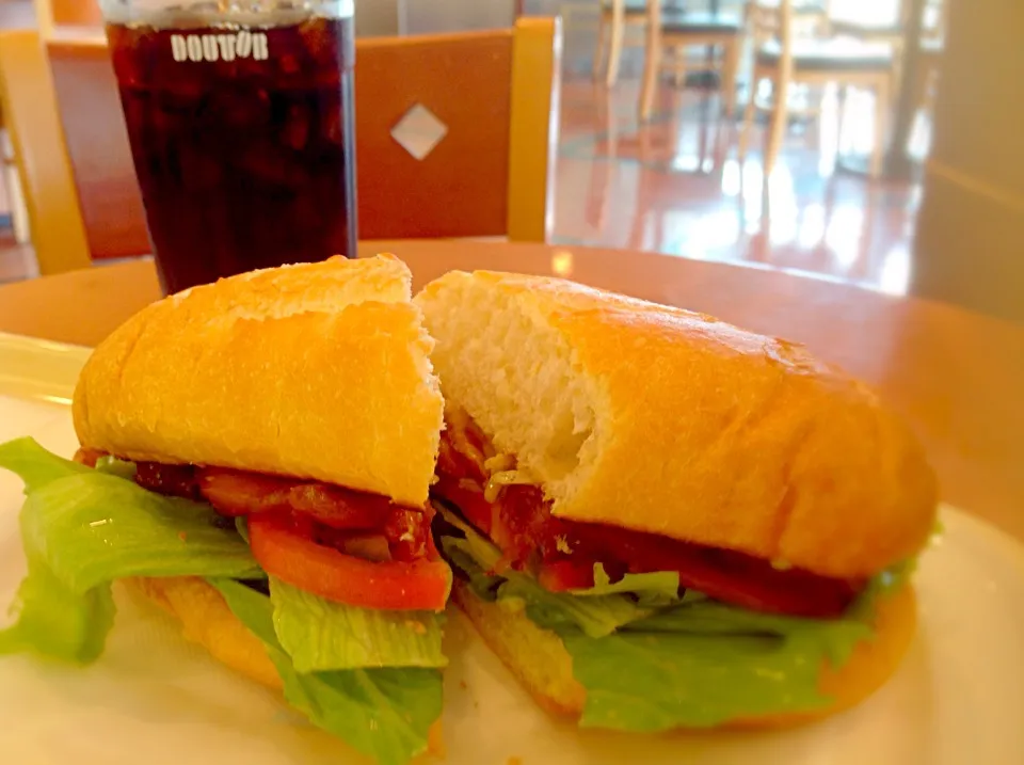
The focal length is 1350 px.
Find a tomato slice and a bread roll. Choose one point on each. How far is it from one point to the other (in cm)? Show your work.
Tomato slice: pixel (347, 570), depth ≈ 27.5 cm
Bread roll: pixel (680, 421), depth ≈ 26.3 cm
Gap in the image plane ≈ 7.3 cm
Depth gap = 27.5 - 26.3 = 1.2 cm
Straight-line distance = √(gap in the image plane² + depth gap²) = √(7.3² + 1.2²) = 7.4 cm
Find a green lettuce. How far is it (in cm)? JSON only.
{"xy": [675, 647], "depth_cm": 26.5}
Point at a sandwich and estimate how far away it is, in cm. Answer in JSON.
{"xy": [667, 507], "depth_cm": 26.2}
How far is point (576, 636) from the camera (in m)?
0.271
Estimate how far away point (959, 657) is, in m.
0.263
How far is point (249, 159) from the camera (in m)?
0.326
